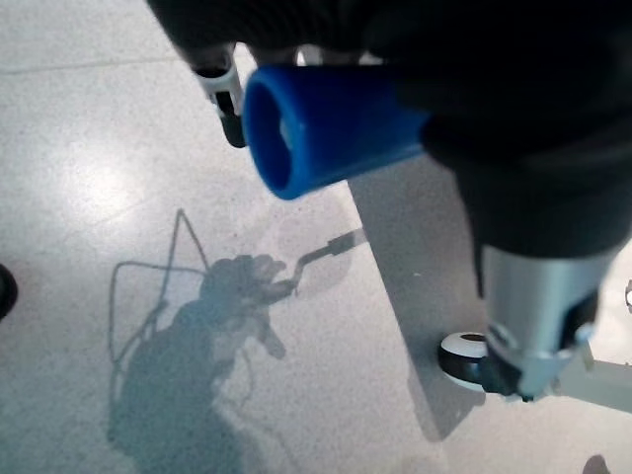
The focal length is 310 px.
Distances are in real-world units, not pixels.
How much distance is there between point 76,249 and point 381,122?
1.200 ft

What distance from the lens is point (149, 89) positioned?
0.370 metres

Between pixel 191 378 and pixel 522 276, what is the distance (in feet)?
1.234

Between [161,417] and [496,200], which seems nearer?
[496,200]

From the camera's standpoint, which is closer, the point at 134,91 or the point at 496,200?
the point at 496,200

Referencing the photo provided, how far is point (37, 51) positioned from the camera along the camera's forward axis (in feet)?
1.048

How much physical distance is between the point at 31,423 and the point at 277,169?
14.90 inches

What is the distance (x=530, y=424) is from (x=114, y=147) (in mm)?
816

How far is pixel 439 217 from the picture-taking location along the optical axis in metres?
0.557

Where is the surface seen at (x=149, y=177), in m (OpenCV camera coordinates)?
(-0.199, -0.089, 0.358)

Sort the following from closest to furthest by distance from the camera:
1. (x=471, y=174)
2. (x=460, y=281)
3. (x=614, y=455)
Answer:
(x=471, y=174), (x=460, y=281), (x=614, y=455)

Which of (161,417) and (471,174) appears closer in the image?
(471,174)

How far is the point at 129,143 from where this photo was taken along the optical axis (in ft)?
1.157

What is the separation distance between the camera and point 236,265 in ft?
1.289

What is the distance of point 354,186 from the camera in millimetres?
483

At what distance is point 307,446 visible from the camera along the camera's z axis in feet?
1.345

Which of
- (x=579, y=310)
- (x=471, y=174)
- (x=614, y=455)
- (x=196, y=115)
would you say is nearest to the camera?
(x=471, y=174)

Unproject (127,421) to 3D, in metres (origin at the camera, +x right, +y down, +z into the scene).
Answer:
(-0.204, 0.174, 0.325)

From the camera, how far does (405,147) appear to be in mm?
82

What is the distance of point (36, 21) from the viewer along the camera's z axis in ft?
1.053

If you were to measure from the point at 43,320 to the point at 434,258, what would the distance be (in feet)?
1.719

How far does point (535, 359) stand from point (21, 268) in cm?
40.9

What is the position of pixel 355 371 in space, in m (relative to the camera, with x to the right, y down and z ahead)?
(0.046, 0.171, 0.452)
